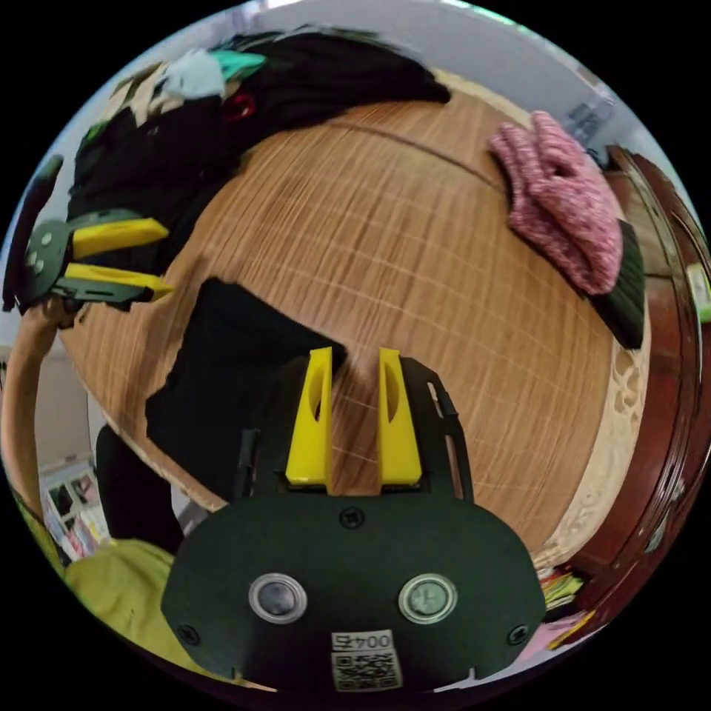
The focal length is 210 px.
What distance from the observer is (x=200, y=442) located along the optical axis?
0.794 feet

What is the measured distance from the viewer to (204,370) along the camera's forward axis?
0.779 feet

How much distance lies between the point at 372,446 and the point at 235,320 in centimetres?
26.5

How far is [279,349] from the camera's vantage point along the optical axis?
26.6 cm

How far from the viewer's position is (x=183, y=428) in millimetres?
241

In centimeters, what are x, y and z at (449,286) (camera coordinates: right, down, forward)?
(14.2, -11.6, 28.9)

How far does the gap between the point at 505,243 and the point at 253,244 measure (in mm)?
449

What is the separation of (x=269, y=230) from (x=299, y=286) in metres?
0.118

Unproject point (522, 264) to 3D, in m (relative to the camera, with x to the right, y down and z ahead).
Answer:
(0.319, -0.188, 0.297)

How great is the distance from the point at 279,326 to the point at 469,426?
1.051ft

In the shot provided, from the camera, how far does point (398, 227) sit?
0.286 meters

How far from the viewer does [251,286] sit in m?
0.278

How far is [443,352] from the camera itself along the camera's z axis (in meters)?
0.288

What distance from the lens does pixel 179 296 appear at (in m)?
0.269

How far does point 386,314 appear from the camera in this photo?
286 millimetres

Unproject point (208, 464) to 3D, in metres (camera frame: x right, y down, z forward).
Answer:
(-0.227, 0.156, 0.243)

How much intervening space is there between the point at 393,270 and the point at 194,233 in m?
0.373

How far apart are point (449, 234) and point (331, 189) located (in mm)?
215
